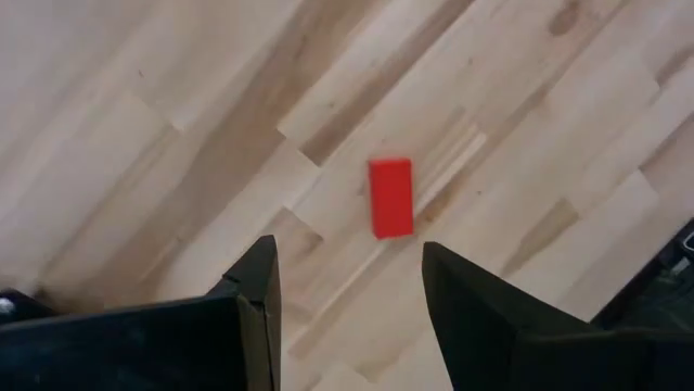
Checking: how far is the red block at column 390, row 196 from my camera right now (cm)? Use a full sentence. Answer: The distance from the camera to the red block at column 390, row 196 is 28.0 cm.
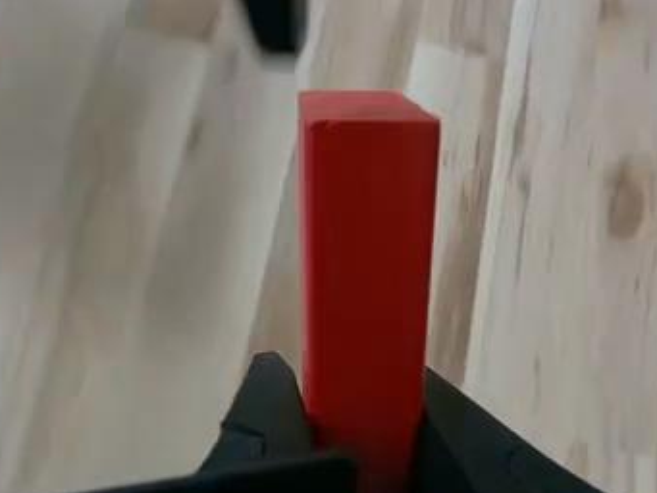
Checking: how far is the spot at column 249, row 87 from my camera right now (cm)? Use a full sentence. Answer: The distance from the camera to the spot at column 249, row 87 is 27.7 cm.
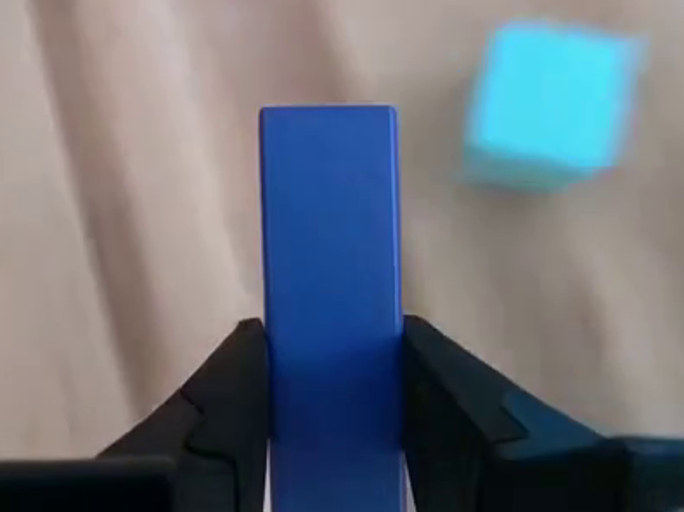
Checking: how far is the purple-blue bar block at column 331, row 263 from my camera right now (cm)? Use a full sentence. Answer: The distance from the camera to the purple-blue bar block at column 331, row 263 is 9.3 cm.
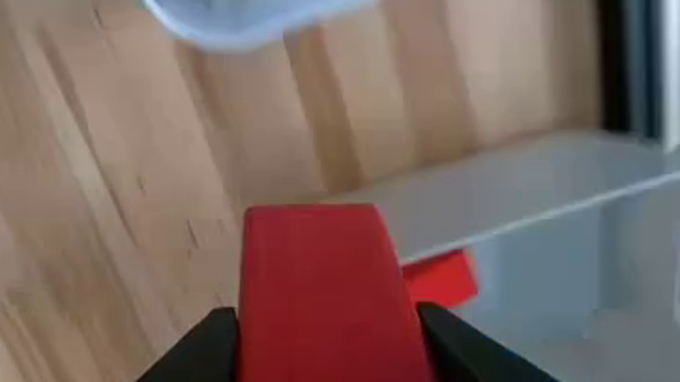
Checking: how far is the red block at column 332, row 339 from my camera right now (cm)? Use a full sentence. Answer: The distance from the camera to the red block at column 332, row 339 is 8.8 cm.
